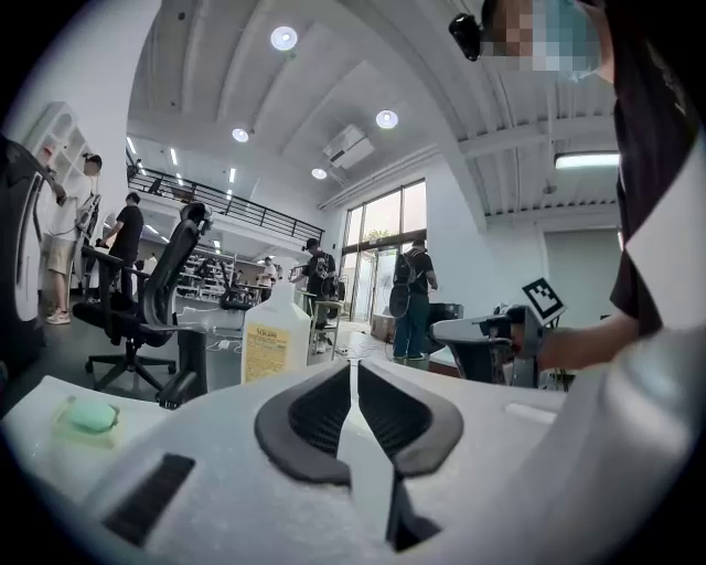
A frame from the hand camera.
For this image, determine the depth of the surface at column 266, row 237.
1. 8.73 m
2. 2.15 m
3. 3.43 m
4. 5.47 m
4
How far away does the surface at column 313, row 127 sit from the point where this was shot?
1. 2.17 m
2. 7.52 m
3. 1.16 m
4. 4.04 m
4
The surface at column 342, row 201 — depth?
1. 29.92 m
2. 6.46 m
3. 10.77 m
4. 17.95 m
2
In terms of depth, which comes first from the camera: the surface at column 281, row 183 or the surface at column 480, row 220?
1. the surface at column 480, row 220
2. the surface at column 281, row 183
1
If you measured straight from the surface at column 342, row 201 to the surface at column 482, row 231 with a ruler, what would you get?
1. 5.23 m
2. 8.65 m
1
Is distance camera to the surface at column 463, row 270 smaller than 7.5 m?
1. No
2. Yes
2
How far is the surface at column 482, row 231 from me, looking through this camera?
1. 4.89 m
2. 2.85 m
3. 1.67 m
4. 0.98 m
2
